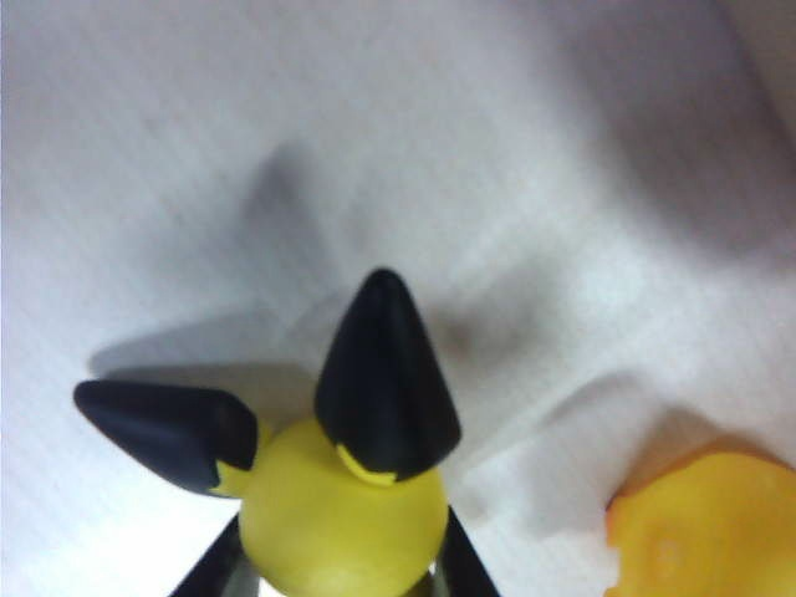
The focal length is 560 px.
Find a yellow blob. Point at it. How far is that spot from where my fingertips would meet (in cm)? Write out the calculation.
Where the fingertips would meet: at (352, 516), depth ≈ 9.6 cm
Yellow blob: at (325, 534), depth ≈ 7.9 cm
Forward = object depth - fingertip depth = 7.9 - 9.6 = -1.7 cm
Right of the fingertips ≈ -0.2 cm
Down from the fingertips ≈ -0.4 cm
Straight-line distance = √(forward² + right² + down²) = √((-1.7)² + (-0.2)² + (-0.4)²) = 1.8 cm
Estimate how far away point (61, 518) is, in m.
0.11
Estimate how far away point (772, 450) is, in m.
0.11
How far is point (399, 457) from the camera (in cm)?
7.6
